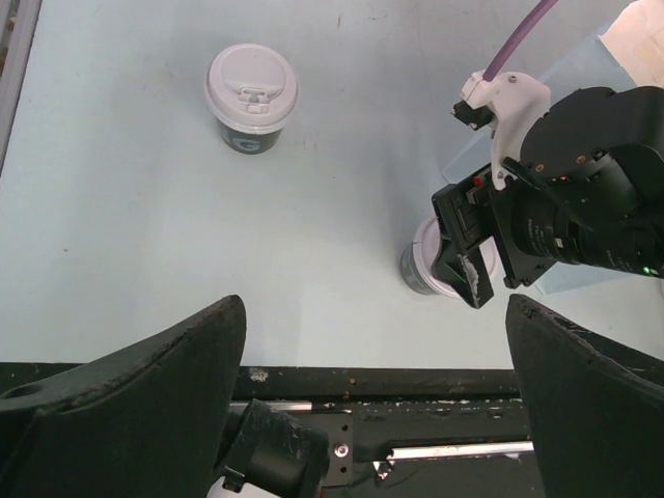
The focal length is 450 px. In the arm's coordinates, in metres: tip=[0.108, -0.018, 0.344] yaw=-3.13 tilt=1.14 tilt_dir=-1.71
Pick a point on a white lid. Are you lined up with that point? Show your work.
White lid: pixel (250, 77)
Where the gripper would land if lowered straight down: (279, 340)
Offset right in the image ≈ -0.047 m
Offset up in the image ≈ 0.234 m
Image right, in the arm's axes = (cos(yaw), sin(yaw)) = (cos(-3.13), sin(-3.13)) = (-1.000, -0.012)
Image up, in the arm's axes = (-sin(yaw), cos(yaw)) = (0.012, -1.000)
Move = offset right · image right + offset up · image up = -0.047 · (-1.000, -0.012) + 0.234 · (0.012, -1.000) = (0.050, -0.233) m
New position = tip + move = (0.108, -0.018) + (0.050, -0.233) = (0.158, -0.251) m
Length of the move = √(0.050² + (-0.233)²) = 0.238 m
Lined up (within 0.02 m)? 0.238 ≥ 0.02, so no
